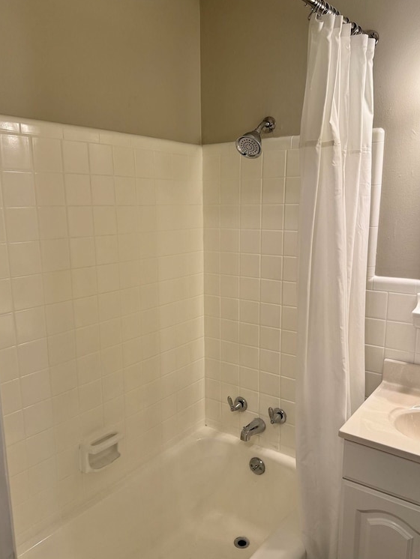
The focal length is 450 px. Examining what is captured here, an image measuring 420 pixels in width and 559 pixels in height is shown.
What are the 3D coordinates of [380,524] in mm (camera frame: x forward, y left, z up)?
(1341, -507, -728)

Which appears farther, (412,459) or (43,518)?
(43,518)

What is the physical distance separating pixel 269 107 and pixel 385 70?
0.48 metres

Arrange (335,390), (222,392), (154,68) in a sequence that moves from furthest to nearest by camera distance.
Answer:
1. (222,392)
2. (154,68)
3. (335,390)

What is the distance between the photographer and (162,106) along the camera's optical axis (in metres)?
1.92

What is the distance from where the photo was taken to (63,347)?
159cm

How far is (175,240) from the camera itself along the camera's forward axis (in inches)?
79.8

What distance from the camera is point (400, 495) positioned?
130 cm

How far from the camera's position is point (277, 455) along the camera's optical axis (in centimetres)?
205

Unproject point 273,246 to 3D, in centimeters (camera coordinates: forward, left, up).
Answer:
(197, -27, 14)

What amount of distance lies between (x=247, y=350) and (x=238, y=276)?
347mm

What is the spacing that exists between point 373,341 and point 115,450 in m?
1.11

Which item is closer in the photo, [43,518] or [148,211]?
[43,518]

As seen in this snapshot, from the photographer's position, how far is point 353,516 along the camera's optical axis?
1386mm

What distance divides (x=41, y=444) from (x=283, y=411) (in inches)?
40.6

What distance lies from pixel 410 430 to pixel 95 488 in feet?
3.86

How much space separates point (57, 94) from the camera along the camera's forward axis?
1.51 meters

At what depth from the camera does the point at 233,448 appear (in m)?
2.15

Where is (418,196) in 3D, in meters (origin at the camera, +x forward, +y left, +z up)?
(1.60, -0.73, 0.29)

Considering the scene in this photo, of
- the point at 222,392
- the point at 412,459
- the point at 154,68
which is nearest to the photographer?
the point at 412,459

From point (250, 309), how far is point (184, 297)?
309 millimetres

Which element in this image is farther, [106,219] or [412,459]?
[106,219]

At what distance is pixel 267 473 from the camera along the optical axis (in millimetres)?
2042
